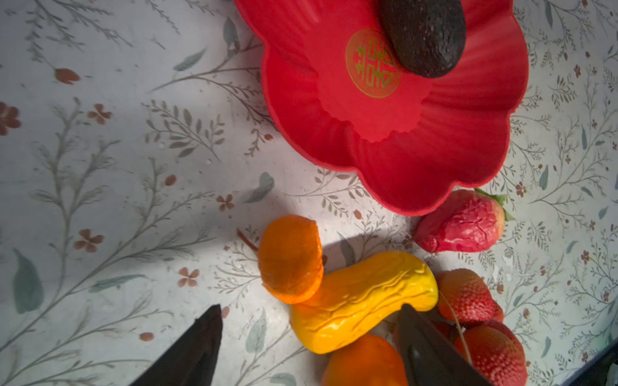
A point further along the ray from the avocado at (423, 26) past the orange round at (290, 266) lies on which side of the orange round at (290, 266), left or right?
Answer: Left.
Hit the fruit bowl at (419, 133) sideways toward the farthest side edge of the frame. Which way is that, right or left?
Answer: Left.
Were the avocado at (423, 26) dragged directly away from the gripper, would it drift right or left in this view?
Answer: Right.
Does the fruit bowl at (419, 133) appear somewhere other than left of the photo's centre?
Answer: Yes.
